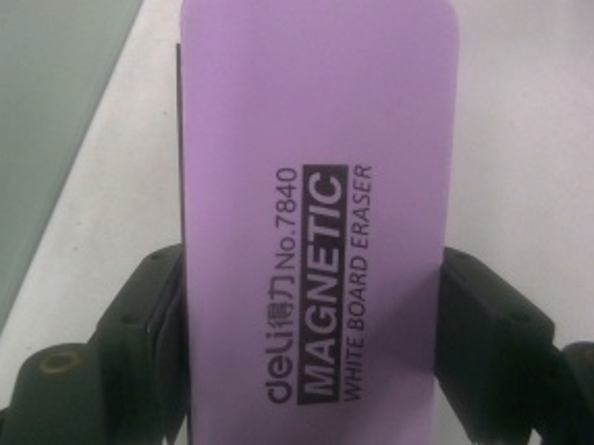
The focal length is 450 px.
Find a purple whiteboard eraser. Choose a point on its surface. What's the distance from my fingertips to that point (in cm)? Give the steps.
Where the fingertips would meet: at (300, 279), depth: about 11.4 cm
Purple whiteboard eraser: at (318, 77), depth: about 7.3 cm
Forward = object depth - fingertip depth = 7.3 - 11.4 = -4.1 cm
Right of the fingertips: about 0.0 cm
Down from the fingertips: about -3.5 cm
Straight-line distance = sqrt(forward^2 + right^2 + down^2) = sqrt((-4.1)^2 + 0.0^2 + (-3.5)^2) = 5.4 cm
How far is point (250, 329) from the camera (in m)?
0.08
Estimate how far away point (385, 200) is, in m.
0.08
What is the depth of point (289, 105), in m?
0.07
